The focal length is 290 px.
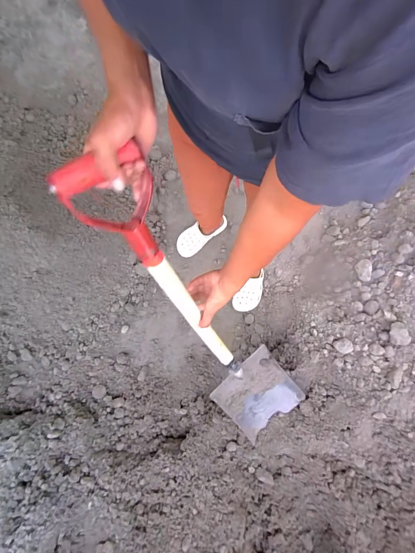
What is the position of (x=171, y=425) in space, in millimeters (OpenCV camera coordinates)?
(-136, 571, 1139)

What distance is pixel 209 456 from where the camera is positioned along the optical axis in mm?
1012

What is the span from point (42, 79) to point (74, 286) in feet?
4.282

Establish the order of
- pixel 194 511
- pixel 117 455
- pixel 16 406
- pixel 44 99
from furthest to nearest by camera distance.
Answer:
1. pixel 44 99
2. pixel 16 406
3. pixel 117 455
4. pixel 194 511

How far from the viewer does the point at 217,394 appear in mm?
917

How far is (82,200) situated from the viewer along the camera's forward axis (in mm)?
1125

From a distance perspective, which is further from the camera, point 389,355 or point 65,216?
point 65,216

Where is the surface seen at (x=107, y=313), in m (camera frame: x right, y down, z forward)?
(-0.413, 0.153, 1.220)

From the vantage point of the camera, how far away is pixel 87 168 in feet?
1.104

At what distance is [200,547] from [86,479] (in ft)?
1.367

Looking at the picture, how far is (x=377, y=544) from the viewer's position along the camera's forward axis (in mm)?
890

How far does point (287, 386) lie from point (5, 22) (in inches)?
99.56

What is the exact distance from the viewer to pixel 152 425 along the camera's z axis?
1.140 meters

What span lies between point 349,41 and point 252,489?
1201 millimetres

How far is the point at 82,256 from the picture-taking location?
1.128 meters

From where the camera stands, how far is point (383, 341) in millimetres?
1008

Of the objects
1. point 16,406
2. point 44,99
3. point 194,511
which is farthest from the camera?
point 44,99

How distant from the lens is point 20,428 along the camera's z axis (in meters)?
1.101

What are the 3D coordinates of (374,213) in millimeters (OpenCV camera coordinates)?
(718, -273, 1230)

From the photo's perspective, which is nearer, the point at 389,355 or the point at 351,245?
the point at 389,355

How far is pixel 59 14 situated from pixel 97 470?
2.354m

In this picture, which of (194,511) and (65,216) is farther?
(65,216)

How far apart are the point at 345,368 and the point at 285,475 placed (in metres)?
0.410
